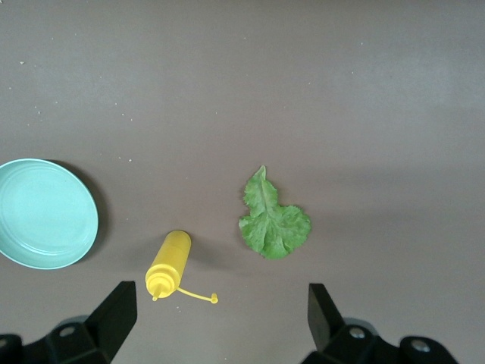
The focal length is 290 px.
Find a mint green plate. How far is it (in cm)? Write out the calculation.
Pixel: (48, 208)
Opposite edges: (49, 161), (49, 268)
Apparent span = 268 - 161 = 107 px
Real span ≈ 19.3 cm
Depth = focal length * real span / apparent span = 290 * 19.3 / 107 = 52.3 cm
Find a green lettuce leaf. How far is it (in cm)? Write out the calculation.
Pixel: (275, 229)
Opposite edges: (245, 192), (293, 249)
Apparent span = sqrt((293 - 245)^2 + (249 - 192)^2) = 75 px
Real span ≈ 13.9 cm
Depth = focal length * real span / apparent span = 290 * 13.9 / 75 = 53.7 cm
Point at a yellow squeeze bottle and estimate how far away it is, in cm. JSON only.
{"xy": [164, 274], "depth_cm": 37.6}
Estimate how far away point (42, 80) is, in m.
0.47
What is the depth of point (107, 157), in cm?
50.2
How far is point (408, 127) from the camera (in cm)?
50.4
